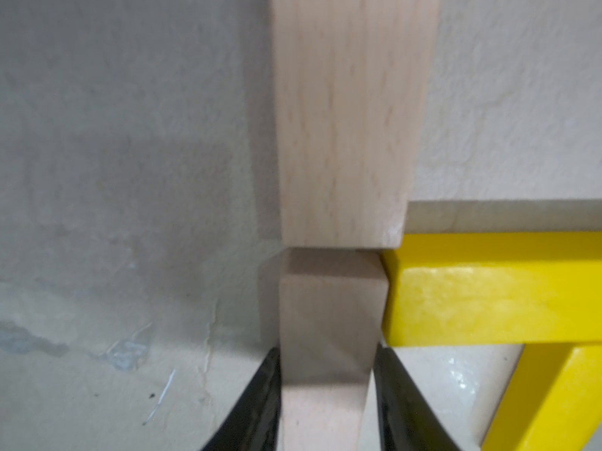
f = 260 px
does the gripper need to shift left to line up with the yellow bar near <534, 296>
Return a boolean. false
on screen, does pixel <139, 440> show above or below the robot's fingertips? below
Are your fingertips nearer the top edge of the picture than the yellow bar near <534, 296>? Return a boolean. false
